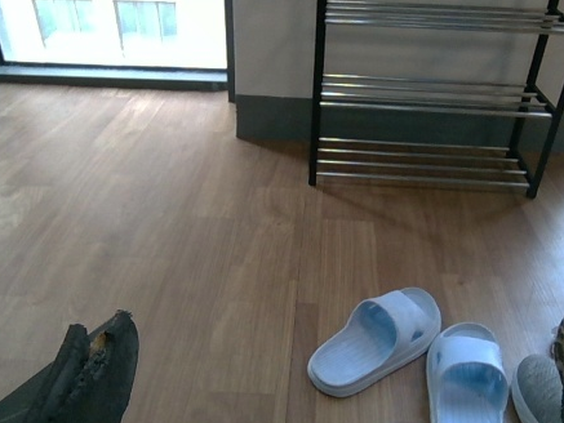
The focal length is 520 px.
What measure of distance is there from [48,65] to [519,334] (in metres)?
1.739

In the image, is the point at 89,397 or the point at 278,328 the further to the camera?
the point at 278,328

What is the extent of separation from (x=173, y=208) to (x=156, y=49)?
3.310ft

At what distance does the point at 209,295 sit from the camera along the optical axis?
2.746ft

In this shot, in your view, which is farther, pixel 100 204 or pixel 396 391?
pixel 100 204

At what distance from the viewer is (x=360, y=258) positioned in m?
0.911

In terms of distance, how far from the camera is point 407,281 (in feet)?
2.808

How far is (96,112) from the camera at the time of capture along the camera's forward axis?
154.6cm

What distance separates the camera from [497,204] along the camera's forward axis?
1056mm

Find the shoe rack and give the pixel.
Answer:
[431, 48]

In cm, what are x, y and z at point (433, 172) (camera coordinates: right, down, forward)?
(34.6, -9.0, 117.4)

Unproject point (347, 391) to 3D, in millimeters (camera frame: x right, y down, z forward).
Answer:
(85, 231, 655)

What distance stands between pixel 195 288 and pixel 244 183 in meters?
0.356

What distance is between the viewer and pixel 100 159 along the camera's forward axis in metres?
1.273

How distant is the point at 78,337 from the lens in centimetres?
8.6

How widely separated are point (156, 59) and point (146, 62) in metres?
0.042

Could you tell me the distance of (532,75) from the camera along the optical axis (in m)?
1.122

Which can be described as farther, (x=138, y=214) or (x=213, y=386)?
(x=138, y=214)
